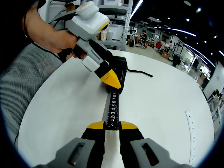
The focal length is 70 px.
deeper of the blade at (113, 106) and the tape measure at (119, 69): The tape measure.
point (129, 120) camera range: 15.3 cm.
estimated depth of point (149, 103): 19.2 cm.
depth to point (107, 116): 12.5 cm.
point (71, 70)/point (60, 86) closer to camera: Point (60, 86).
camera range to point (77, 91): 19.6 cm.
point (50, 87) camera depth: 18.9 cm.
